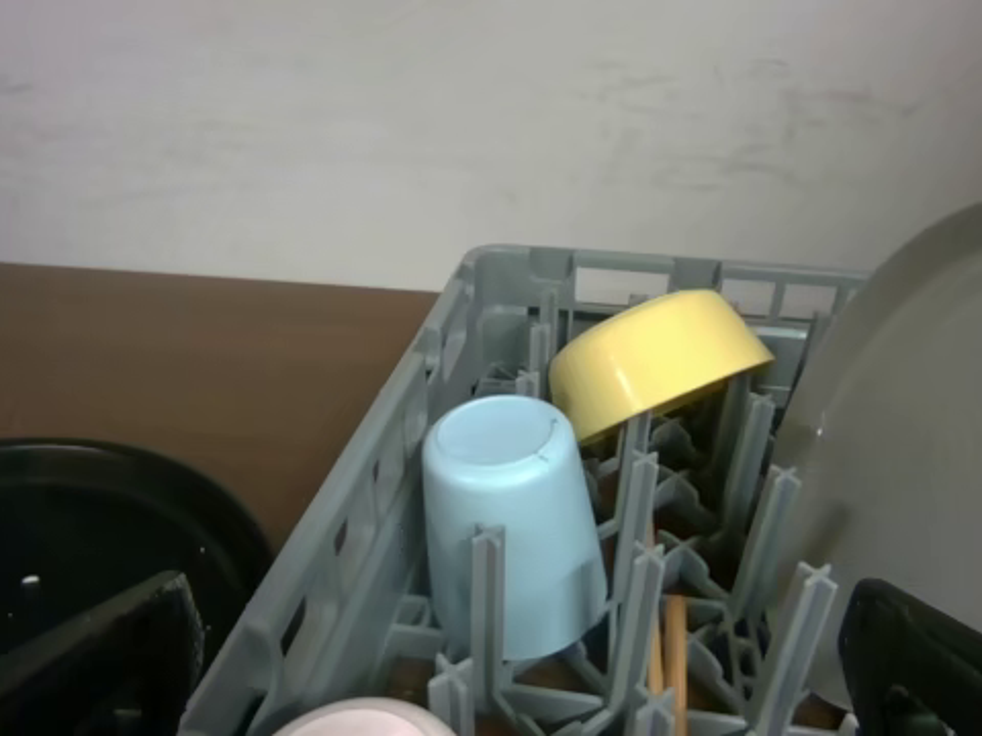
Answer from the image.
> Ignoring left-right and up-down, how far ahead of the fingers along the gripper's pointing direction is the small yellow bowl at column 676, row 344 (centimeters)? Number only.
21.6
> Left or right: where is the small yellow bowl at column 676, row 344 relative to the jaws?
right
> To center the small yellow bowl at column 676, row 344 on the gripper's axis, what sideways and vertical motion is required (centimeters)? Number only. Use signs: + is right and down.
7.6, 4.9
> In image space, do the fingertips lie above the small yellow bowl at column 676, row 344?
no
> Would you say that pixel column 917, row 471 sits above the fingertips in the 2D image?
yes
